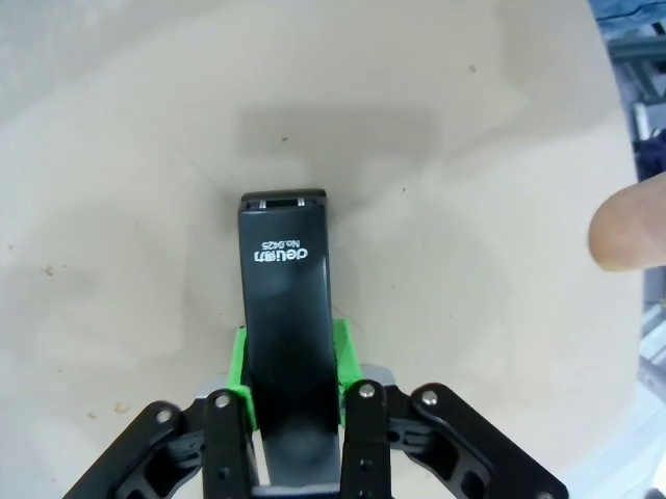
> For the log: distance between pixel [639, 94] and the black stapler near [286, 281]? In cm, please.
Approx. 162.1 centimetres
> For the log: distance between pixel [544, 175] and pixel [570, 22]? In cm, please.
Approx. 8.5 centimetres
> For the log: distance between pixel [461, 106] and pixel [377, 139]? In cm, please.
Approx. 4.0 centimetres
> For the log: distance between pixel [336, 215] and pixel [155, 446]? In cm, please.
Approx. 10.6 centimetres
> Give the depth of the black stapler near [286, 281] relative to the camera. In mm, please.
Approx. 114 millimetres
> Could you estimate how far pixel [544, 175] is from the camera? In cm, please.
Approx. 15.8 centimetres
